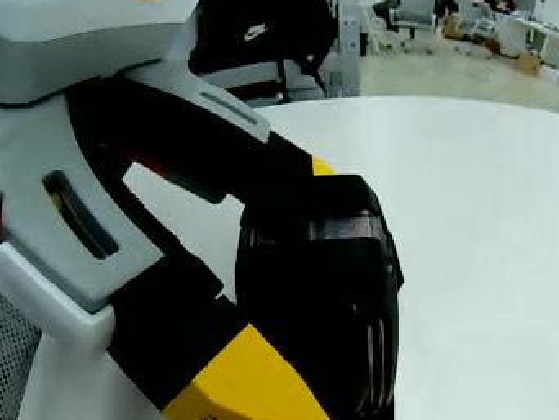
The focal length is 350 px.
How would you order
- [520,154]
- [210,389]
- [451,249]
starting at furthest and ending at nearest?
[520,154] → [451,249] → [210,389]

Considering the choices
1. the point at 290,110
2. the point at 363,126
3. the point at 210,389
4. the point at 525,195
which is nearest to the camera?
the point at 210,389

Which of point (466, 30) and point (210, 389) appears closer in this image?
point (210, 389)

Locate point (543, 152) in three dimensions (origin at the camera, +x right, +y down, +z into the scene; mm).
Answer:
(252, -74, 270)

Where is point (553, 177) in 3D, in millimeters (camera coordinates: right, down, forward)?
(233, -44, 235)

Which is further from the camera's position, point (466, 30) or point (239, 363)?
point (466, 30)

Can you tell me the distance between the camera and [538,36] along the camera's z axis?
113.49 inches

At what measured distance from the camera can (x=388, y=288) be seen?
8.9cm

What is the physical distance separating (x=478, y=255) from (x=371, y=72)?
3108 mm

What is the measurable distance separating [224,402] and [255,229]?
5.7cm

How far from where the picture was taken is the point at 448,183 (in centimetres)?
23.9

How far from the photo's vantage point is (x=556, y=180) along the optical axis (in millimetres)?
231

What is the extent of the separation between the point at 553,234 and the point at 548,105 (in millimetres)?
3108

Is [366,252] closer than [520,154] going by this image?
Yes

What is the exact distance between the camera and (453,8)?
3.72 m

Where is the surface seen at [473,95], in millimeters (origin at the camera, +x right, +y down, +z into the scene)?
(1476, -1015, 2394)

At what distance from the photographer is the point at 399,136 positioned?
31.5cm

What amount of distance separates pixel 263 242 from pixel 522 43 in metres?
4.62

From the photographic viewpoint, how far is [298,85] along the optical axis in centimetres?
101.4

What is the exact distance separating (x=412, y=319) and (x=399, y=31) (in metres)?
4.69

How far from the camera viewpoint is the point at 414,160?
0.27m

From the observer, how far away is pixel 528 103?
7.478 ft

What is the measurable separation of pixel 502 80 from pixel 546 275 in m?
3.47
